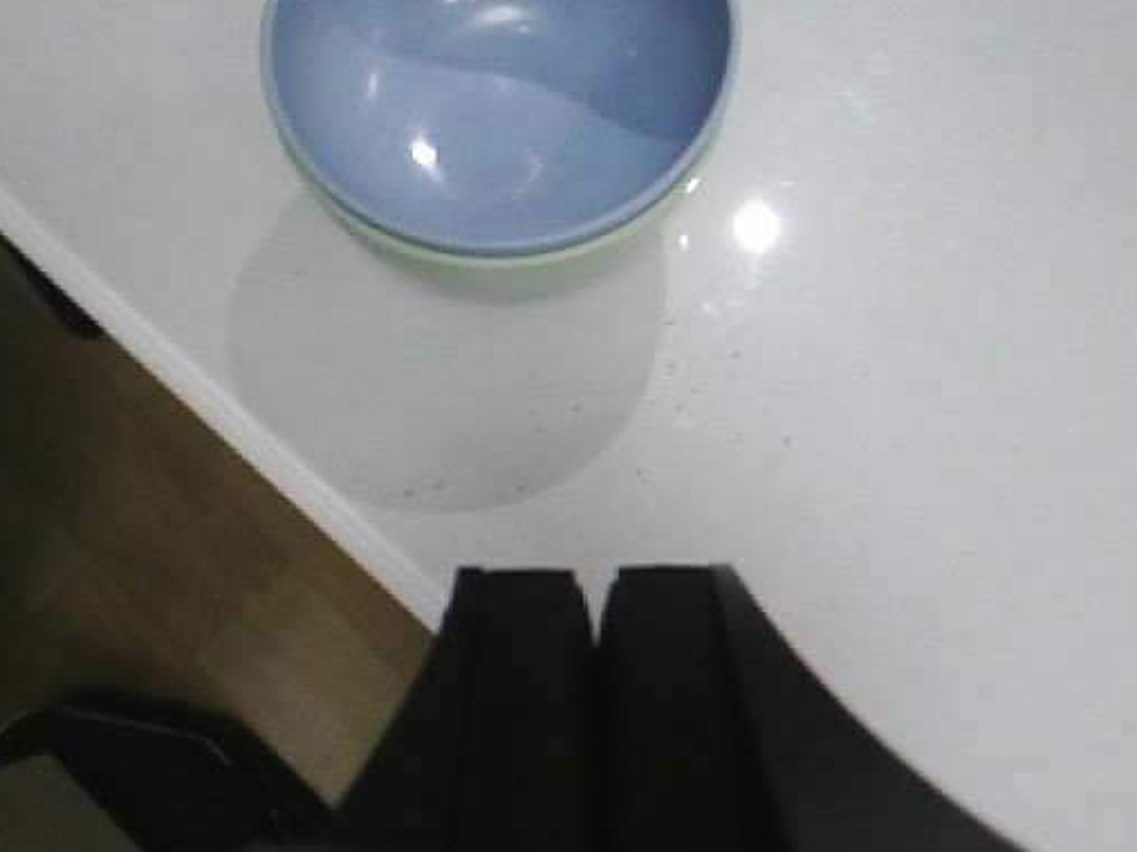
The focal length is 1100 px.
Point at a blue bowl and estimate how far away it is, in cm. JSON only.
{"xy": [501, 19], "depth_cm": 37.2}
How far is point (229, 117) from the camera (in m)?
0.390
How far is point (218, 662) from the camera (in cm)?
108.9
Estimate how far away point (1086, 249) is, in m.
0.372
